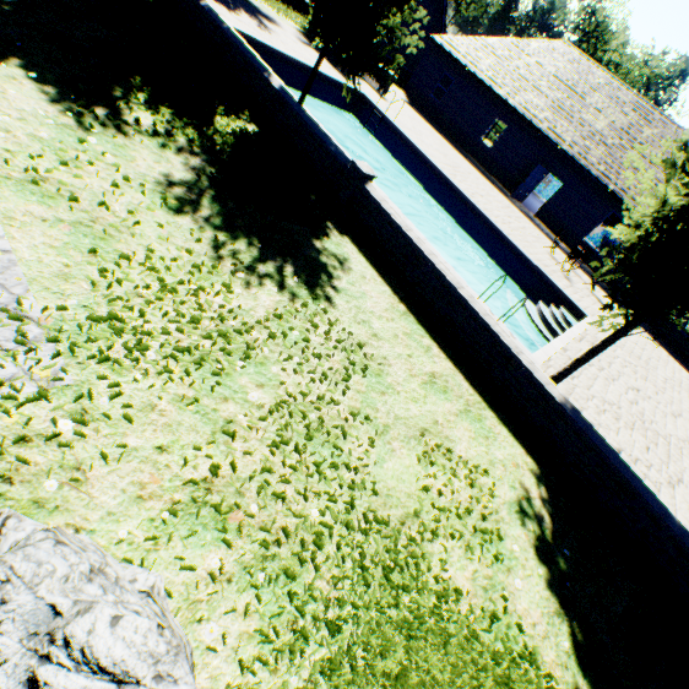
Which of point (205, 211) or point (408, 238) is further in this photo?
point (408, 238)

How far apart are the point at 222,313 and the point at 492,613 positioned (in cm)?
429

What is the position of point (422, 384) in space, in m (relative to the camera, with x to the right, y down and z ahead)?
(1.18, 0.61, 5.95)

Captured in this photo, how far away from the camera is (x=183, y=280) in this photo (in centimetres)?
457

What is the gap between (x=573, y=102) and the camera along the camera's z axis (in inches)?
936

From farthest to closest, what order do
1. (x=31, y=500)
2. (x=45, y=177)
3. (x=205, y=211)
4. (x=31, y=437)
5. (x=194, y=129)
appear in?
(x=194, y=129) → (x=205, y=211) → (x=45, y=177) → (x=31, y=437) → (x=31, y=500)

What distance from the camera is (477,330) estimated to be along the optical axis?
700 centimetres

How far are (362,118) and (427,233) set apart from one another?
280 inches

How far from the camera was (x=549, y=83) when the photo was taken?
2435cm

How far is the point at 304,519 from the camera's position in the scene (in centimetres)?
352

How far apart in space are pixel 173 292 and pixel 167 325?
0.51 m

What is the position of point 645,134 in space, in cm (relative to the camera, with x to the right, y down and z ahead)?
(1741, -1214, 2279)

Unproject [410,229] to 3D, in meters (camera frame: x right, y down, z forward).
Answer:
(1.26, -2.20, 7.60)

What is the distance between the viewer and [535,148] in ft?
77.1

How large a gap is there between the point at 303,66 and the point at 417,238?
43.1 feet

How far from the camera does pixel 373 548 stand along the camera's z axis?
369 cm

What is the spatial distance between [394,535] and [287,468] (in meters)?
1.26

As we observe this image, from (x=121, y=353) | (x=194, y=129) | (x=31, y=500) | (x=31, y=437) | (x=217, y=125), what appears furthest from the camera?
(x=217, y=125)

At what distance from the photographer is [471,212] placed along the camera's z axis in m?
16.8

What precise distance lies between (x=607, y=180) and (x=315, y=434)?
24785mm

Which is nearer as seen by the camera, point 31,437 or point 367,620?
point 31,437

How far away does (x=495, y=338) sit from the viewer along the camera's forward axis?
6.81m

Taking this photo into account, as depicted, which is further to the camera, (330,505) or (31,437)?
(330,505)
